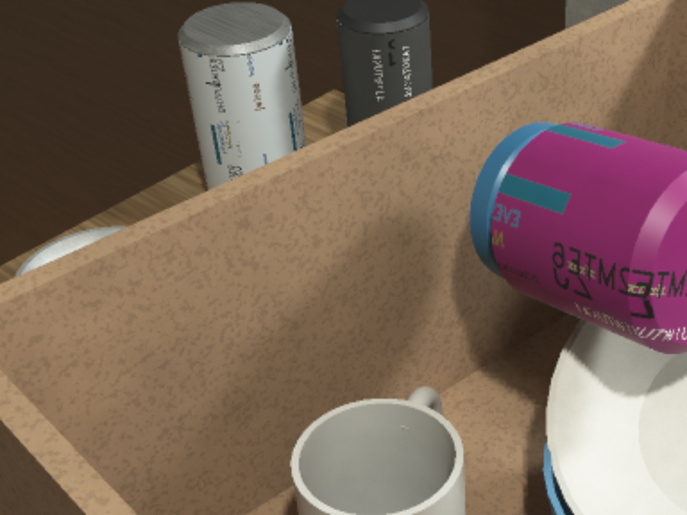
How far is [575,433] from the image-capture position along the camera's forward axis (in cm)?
49.3

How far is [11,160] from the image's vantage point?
2.619 meters

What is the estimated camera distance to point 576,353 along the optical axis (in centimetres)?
50.8

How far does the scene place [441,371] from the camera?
60.6 centimetres

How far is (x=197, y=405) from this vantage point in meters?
0.508

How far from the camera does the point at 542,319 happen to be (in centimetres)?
64.5

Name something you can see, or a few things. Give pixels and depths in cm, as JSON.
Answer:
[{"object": "jar", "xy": [619, 231], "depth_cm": 43.1}, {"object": "can", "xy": [242, 88], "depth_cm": 70.4}]

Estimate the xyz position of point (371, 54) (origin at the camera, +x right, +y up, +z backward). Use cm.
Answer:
(1.6, 11.4, -68.3)

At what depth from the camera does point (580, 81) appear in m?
0.577

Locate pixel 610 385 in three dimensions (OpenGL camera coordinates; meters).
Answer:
(0.117, -0.056, -0.507)

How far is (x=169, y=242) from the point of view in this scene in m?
0.463
